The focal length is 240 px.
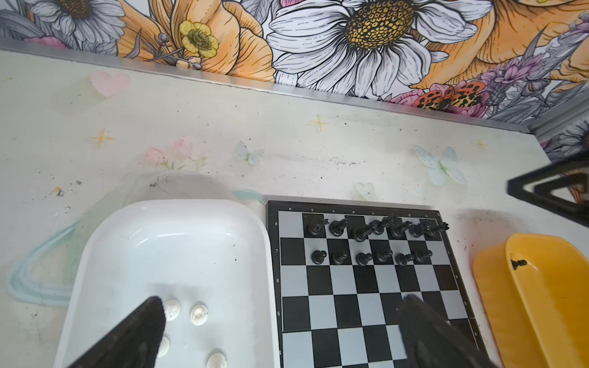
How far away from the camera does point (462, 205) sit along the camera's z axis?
452 millimetres

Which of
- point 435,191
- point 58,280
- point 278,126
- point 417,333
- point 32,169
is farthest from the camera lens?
point 435,191

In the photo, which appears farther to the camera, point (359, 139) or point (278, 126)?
point (359, 139)

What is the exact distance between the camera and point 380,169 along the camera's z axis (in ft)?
1.418

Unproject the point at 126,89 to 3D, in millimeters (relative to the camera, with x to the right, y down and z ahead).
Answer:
(-255, -134, 352)

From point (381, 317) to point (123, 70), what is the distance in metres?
0.494

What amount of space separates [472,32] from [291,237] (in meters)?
0.442

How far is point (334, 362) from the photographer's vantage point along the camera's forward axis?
0.272m

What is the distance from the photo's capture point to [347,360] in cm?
27.6

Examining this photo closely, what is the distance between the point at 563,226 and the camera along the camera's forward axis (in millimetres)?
508

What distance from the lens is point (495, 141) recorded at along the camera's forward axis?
567 mm

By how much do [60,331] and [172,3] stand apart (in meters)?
0.392

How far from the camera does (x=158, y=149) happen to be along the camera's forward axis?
0.328m

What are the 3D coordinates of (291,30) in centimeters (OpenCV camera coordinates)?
(-0.5, -23.2, 38.2)

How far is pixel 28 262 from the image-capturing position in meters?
0.240

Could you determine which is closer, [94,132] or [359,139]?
[94,132]

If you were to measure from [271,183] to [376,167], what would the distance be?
19.4 cm

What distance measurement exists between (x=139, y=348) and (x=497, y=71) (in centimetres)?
67.5

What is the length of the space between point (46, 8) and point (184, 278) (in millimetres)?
410

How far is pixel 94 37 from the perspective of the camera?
0.365 metres

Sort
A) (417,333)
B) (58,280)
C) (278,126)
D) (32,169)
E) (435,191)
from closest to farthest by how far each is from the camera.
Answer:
(417,333) → (58,280) → (32,169) → (278,126) → (435,191)

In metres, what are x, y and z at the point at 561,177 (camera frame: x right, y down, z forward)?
(0.264, -0.007, 0.253)

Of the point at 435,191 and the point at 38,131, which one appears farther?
the point at 435,191
